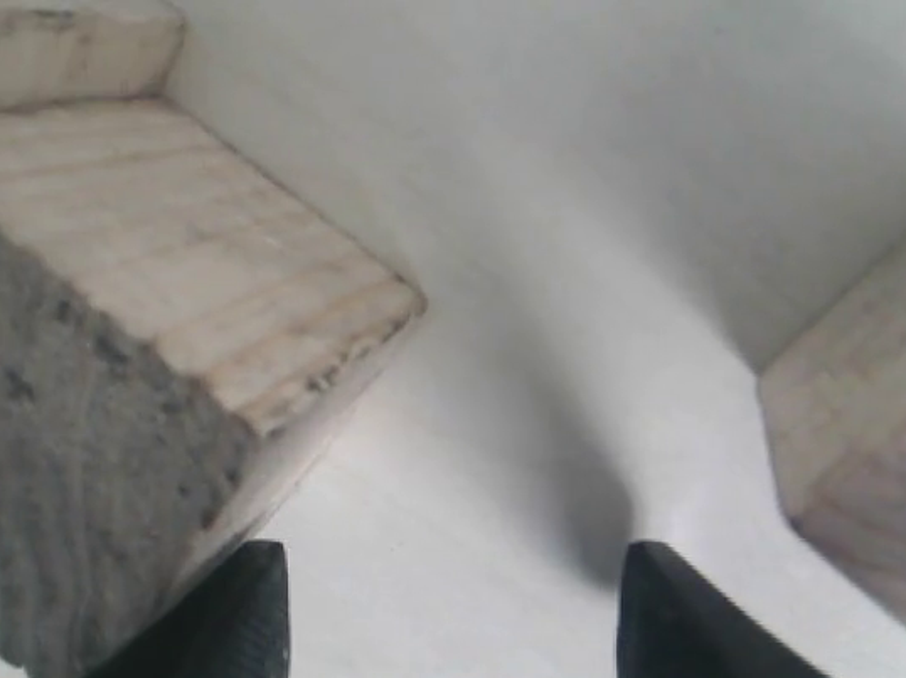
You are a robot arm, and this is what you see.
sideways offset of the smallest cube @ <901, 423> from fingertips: Right 0.040 m
